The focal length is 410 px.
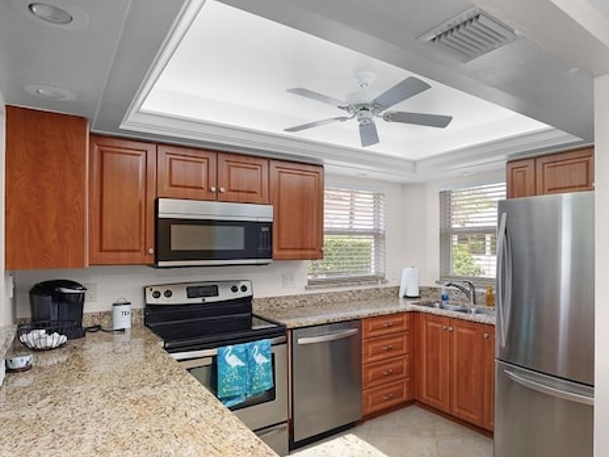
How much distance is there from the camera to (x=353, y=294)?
13.1 ft

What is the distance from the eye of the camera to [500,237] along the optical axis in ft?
8.29

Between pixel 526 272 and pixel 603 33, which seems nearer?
pixel 603 33

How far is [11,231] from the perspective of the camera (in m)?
2.21

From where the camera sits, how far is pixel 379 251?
4.33m

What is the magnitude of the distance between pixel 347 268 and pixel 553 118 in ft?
7.87

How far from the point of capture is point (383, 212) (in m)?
4.36

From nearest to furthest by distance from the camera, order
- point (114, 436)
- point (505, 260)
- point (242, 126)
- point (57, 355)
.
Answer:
point (114, 436)
point (57, 355)
point (505, 260)
point (242, 126)

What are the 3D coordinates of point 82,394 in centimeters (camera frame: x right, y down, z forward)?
(-80, 60, 155)

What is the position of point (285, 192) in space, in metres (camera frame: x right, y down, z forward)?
(-0.14, -0.29, 3.33)

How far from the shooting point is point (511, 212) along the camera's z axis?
2460 millimetres

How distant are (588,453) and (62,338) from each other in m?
2.85

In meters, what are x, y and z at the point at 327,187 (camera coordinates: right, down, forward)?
(0.24, -0.40, 3.98)

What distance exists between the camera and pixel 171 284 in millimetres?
3108

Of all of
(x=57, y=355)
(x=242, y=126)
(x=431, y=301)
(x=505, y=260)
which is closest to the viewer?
(x=57, y=355)

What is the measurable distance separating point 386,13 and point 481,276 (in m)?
3.09

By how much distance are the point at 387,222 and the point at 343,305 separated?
117cm

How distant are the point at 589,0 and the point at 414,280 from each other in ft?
10.1

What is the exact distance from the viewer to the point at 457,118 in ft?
10.5

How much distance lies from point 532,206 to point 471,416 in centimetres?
171

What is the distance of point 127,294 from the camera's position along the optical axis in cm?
300

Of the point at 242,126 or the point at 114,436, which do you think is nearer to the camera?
the point at 114,436

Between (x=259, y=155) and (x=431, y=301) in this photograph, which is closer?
(x=259, y=155)
